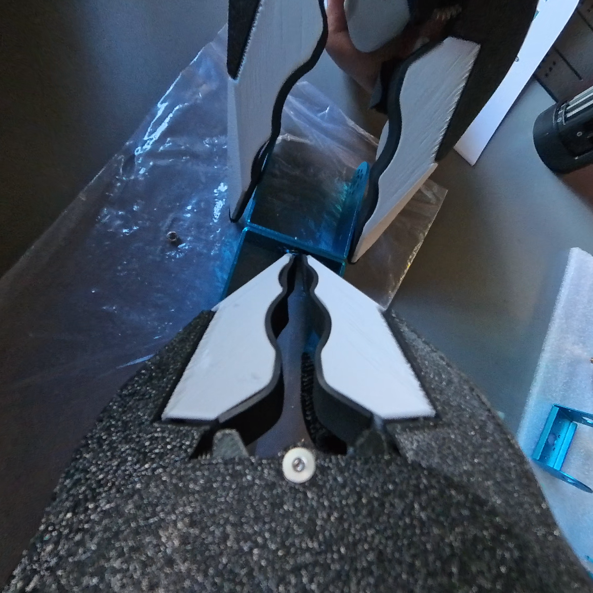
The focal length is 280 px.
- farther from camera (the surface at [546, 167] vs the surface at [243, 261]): The surface at [546, 167]
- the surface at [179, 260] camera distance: 15 cm
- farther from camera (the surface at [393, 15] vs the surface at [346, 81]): The surface at [346, 81]
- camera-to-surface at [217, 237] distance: 16 cm
